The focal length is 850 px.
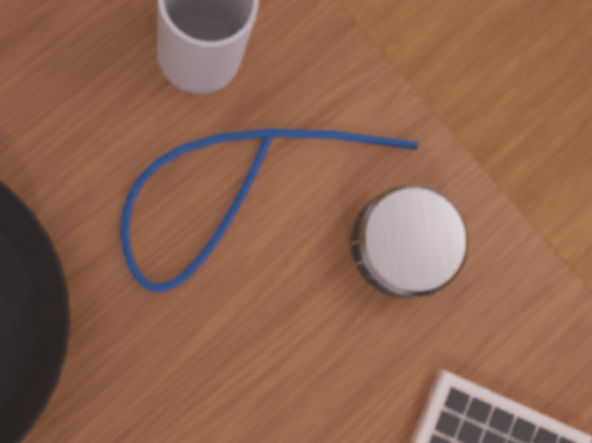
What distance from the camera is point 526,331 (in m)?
0.679

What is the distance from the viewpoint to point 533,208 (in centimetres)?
165.7

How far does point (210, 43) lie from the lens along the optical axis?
55.6 centimetres

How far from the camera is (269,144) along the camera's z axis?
65.9 cm

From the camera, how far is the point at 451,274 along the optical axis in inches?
25.14

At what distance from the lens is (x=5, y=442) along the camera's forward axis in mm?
567
